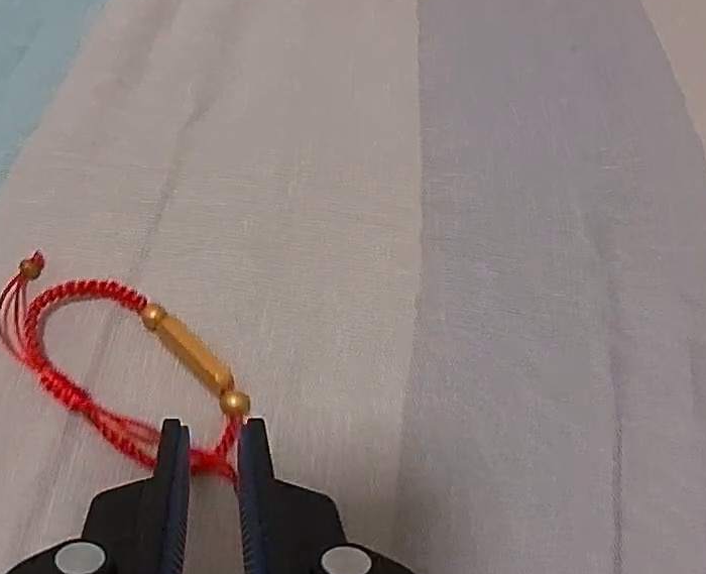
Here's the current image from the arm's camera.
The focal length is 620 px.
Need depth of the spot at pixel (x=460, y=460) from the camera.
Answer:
Its depth is about 6.6 inches.
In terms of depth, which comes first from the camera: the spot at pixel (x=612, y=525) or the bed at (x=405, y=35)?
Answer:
Going with the spot at pixel (x=612, y=525).
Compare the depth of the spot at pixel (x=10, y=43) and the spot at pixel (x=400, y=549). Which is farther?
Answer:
That would be the spot at pixel (x=10, y=43).
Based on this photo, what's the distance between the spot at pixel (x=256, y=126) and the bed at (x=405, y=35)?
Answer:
Somewhere around 3.6 inches.
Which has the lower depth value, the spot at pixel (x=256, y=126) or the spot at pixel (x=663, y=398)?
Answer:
The spot at pixel (x=663, y=398) is closer to the camera.
